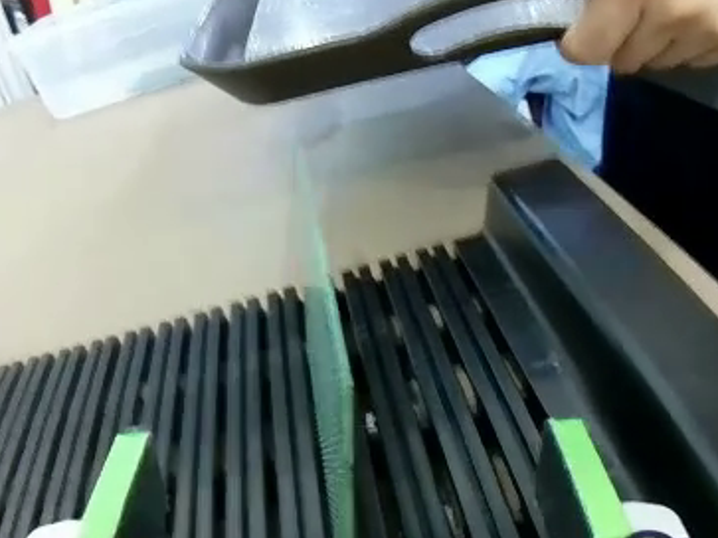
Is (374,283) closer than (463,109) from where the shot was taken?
Yes

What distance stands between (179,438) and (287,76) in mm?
186

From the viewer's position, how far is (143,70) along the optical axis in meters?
0.73

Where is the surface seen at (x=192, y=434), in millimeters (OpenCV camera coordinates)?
(-53, 54, 222)

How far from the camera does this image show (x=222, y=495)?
0.670ft

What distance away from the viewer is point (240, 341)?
26.6 centimetres

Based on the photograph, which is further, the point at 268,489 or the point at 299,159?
the point at 299,159

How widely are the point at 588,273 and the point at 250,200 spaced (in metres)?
0.25

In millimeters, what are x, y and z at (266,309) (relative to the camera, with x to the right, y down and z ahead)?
(-40, 18, 310)

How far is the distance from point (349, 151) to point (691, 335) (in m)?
0.30

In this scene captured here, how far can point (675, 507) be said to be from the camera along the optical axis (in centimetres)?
15.3

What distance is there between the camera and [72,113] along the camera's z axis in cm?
75.0

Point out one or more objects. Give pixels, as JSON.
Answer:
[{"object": "tray", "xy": [359, 8]}]

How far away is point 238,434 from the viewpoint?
8.70 inches

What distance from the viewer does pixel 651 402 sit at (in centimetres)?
16.4

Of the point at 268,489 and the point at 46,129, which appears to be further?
the point at 46,129

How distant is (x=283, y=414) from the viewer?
0.22m

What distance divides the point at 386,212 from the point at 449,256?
69 mm
